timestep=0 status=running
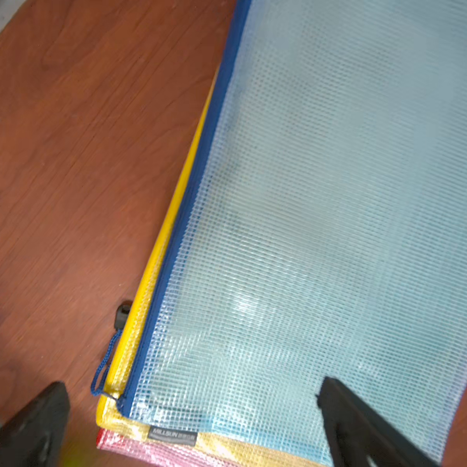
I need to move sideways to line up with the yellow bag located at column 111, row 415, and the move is 6 centimeters left.
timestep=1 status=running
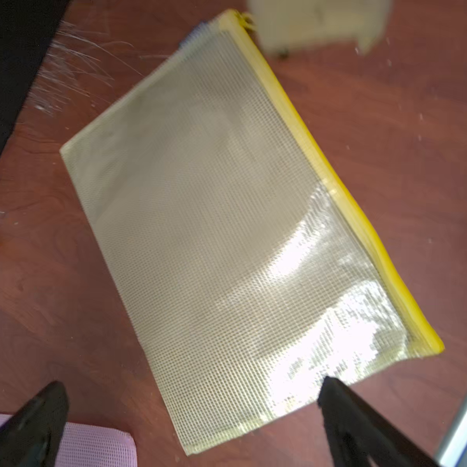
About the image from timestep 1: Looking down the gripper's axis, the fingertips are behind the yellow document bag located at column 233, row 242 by 16 centimeters.
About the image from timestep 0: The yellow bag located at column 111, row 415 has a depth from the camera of 17 centimeters.
